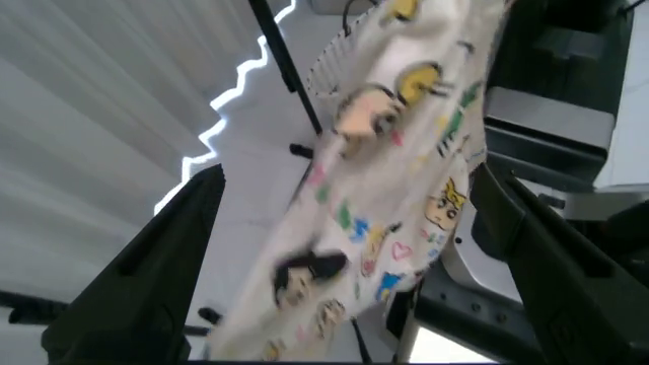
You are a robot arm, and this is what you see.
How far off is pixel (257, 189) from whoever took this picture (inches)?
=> 55 inches
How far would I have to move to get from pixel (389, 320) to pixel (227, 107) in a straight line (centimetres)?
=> 123 centimetres
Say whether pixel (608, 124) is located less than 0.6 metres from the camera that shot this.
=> yes
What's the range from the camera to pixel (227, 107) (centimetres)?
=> 161 centimetres
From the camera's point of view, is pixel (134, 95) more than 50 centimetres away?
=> yes
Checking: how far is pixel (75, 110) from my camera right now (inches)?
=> 40 inches
